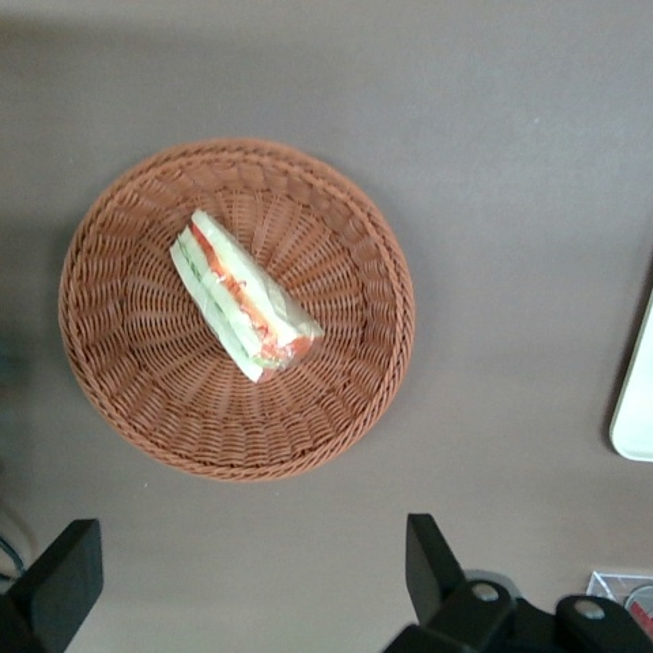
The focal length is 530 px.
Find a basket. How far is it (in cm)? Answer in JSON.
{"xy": [120, 367], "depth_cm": 47.1}
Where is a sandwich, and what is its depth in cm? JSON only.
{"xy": [245, 297], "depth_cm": 38.4}
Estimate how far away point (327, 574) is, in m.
0.578
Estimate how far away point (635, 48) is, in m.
0.442
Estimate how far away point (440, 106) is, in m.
0.448
